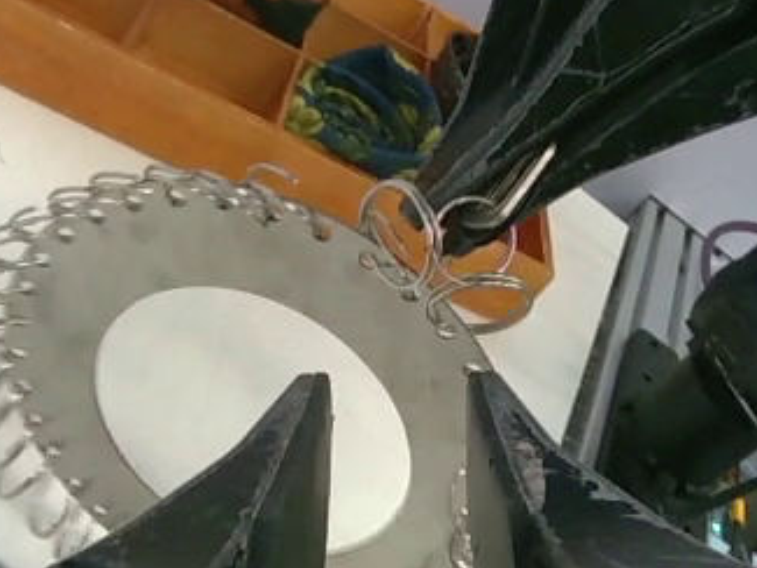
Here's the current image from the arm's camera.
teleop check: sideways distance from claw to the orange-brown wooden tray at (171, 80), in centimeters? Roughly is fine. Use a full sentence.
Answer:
With respect to the gripper tips, the lateral displacement of the orange-brown wooden tray at (171, 80) is 11 centimeters left.
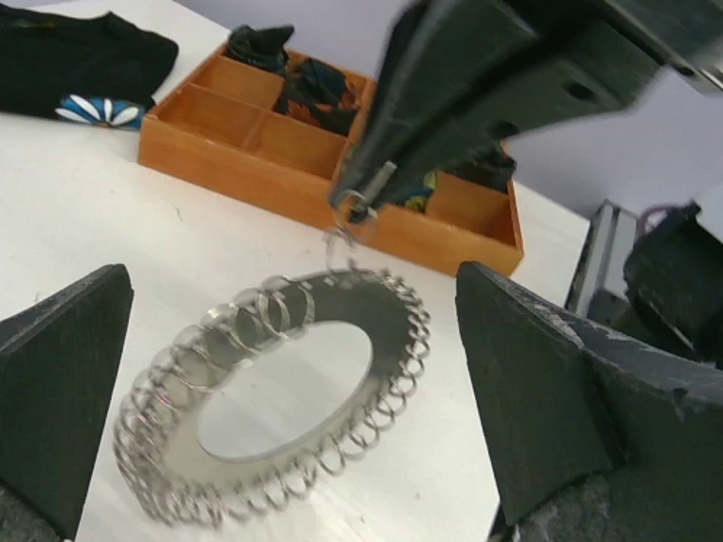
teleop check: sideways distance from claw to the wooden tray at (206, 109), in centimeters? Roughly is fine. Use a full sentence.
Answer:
With respect to the gripper tips, the lateral displacement of the wooden tray at (206, 109) is 9 centimeters left.
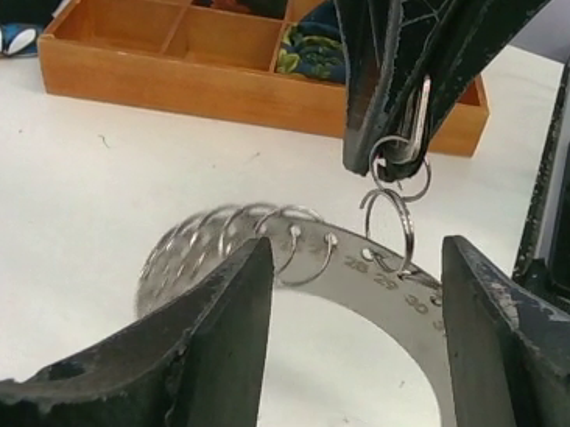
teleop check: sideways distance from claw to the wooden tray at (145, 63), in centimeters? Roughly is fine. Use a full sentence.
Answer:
With respect to the gripper tips, the lateral displacement of the wooden tray at (145, 63) is 16 centimeters left.
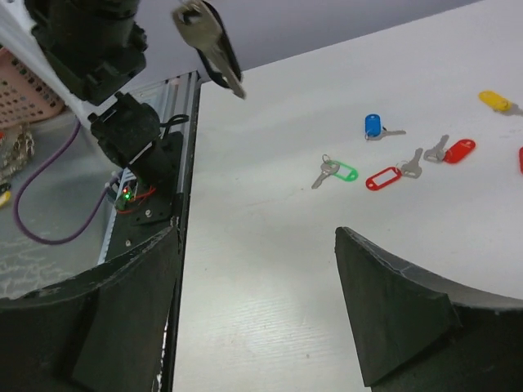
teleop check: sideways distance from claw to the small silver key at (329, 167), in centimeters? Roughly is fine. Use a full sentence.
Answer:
With respect to the gripper tips, the lateral displacement of the small silver key at (329, 167) is 10 centimeters right.
